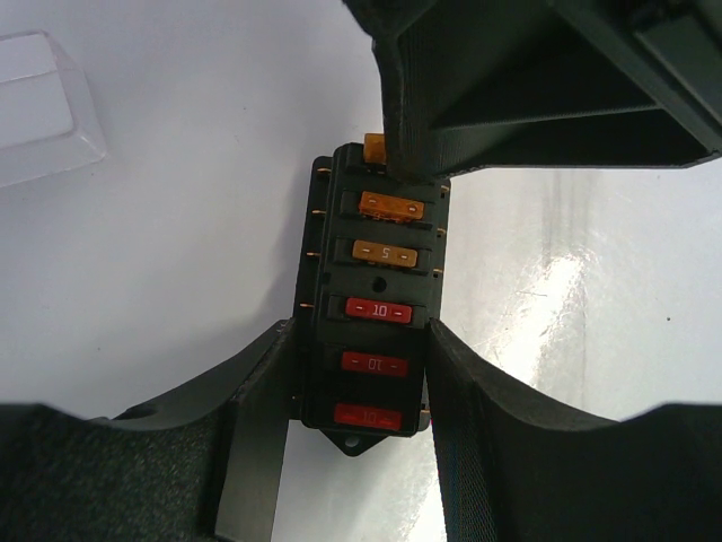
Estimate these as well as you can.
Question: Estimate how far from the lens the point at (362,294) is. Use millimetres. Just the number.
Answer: 136

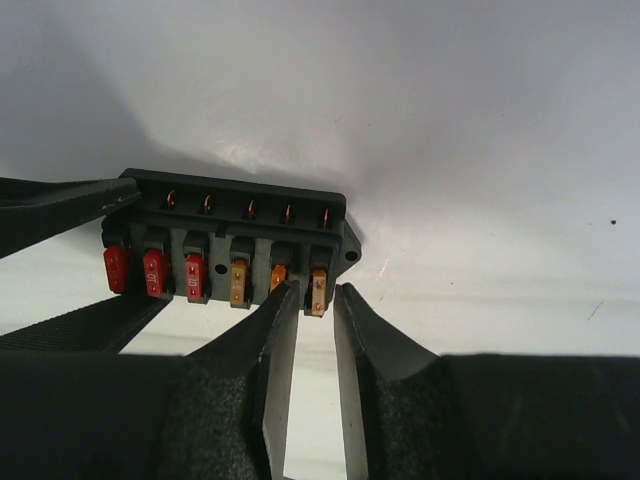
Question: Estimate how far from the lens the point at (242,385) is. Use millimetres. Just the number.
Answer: 52

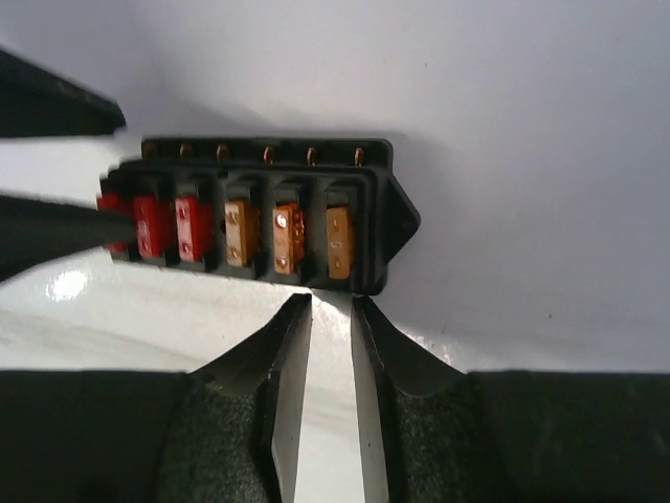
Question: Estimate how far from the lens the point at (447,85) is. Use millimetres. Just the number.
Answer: 125

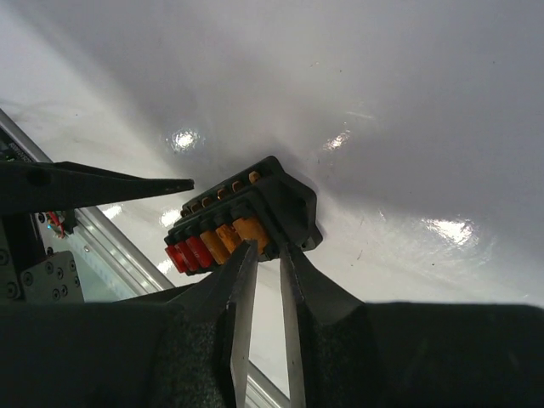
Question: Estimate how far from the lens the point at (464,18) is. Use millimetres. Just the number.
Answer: 98

